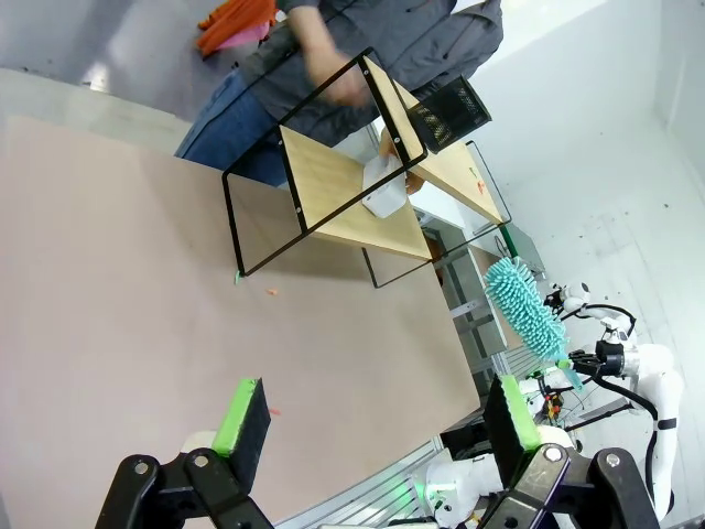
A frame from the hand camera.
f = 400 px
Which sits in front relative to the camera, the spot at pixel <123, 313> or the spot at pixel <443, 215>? The spot at pixel <123, 313>.
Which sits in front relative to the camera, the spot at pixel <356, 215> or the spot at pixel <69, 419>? The spot at pixel <69, 419>.
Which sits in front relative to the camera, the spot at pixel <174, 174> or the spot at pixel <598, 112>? The spot at pixel <174, 174>.
